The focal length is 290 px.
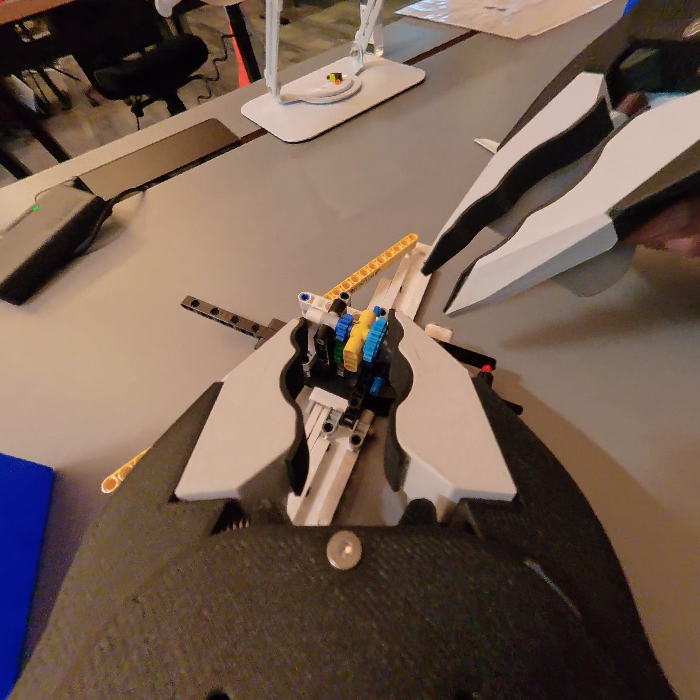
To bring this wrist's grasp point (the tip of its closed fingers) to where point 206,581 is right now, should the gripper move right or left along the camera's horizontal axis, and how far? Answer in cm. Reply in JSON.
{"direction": "left", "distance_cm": 2.3}

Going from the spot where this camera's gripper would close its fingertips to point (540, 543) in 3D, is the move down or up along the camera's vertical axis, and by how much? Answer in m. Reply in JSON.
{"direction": "down", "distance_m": 0.051}

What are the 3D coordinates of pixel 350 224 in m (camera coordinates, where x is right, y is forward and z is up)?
(0.000, 0.266, 0.114)

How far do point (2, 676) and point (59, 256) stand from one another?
0.31m

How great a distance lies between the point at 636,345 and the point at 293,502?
217mm

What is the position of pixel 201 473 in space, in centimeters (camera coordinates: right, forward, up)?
(-3.4, 6.6, -2.8)

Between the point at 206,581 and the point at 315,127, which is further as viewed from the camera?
the point at 315,127

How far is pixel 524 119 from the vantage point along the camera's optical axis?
13.9 centimetres

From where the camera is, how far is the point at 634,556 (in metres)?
0.13

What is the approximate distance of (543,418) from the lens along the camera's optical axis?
0.16 meters

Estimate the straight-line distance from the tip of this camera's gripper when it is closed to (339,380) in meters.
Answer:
0.03

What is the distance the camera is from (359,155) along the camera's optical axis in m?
0.32

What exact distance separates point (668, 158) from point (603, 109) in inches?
1.79

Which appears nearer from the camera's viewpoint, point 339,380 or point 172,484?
point 172,484

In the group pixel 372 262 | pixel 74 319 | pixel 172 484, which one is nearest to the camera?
pixel 172 484

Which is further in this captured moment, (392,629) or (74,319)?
(74,319)

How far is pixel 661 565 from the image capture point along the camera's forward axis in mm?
125

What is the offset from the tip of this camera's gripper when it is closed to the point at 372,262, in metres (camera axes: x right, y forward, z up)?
(0.015, 0.042, 0.044)

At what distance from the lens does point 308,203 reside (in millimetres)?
291

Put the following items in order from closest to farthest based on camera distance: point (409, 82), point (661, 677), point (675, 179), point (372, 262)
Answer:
point (661, 677), point (675, 179), point (372, 262), point (409, 82)

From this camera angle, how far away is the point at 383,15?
274.3cm

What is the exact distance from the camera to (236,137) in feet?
1.26

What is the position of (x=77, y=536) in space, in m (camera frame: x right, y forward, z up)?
(-0.151, 0.162, -0.103)

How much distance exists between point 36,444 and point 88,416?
3.5cm

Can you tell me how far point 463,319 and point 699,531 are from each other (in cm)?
14.5

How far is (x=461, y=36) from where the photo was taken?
45.4 cm

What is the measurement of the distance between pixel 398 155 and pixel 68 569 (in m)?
0.41
